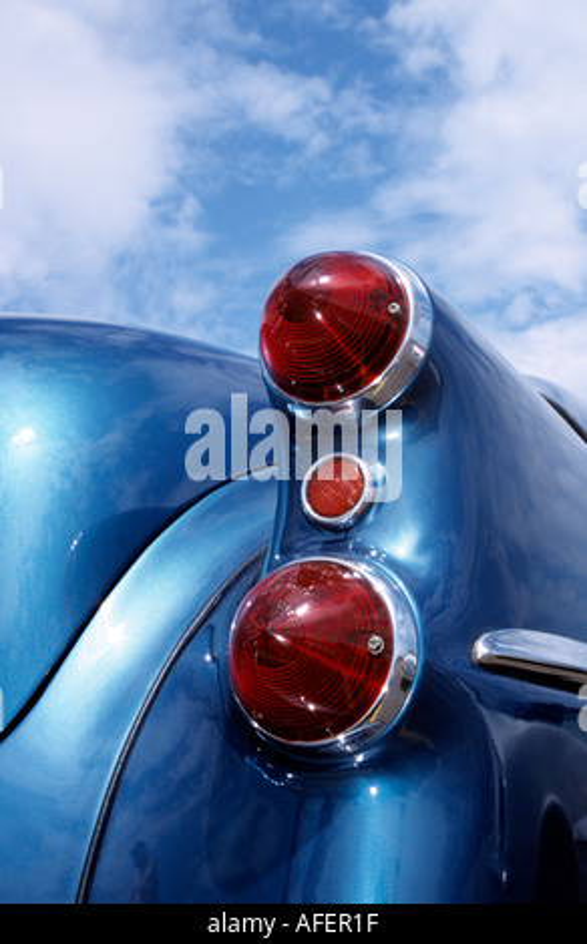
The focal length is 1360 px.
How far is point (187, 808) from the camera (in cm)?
70.5
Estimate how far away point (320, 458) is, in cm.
75.3
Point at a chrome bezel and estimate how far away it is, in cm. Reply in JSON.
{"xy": [393, 681], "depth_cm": 67.6}
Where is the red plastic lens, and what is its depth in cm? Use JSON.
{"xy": [312, 651], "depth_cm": 67.6}
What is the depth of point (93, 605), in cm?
87.8
